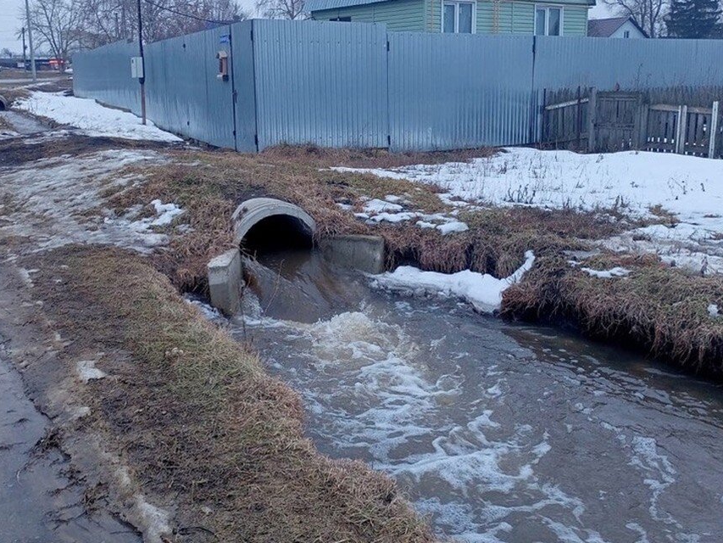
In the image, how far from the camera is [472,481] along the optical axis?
5.28m

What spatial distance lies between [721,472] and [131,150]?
12.8m

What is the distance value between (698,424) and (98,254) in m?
6.31

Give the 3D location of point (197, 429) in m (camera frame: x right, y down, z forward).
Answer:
(-1.01, 0.97, 4.90)

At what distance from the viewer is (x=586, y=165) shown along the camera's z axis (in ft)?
49.0

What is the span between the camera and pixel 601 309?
7824 millimetres

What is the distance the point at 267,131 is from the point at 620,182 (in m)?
6.54

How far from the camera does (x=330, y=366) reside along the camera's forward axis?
280 inches

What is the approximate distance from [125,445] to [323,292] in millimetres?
4729

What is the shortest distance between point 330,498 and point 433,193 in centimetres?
823

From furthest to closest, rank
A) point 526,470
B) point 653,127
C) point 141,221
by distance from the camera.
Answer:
point 653,127 → point 141,221 → point 526,470

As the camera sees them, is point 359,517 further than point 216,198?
No

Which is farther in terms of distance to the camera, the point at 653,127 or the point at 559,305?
the point at 653,127

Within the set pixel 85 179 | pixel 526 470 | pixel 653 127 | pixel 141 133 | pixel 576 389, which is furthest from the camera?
pixel 141 133

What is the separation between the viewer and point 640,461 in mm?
5650

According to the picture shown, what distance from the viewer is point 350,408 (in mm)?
6261

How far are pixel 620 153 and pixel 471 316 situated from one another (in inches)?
348

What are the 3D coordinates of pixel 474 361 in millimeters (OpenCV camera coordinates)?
(1046, 830, 7426)

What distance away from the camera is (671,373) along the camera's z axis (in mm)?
7142

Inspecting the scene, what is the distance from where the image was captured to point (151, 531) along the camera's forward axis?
398cm

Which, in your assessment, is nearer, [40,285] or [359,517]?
[359,517]

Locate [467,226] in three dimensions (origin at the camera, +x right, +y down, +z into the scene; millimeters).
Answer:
(1315, -553, 9934)

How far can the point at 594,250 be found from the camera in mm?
8952
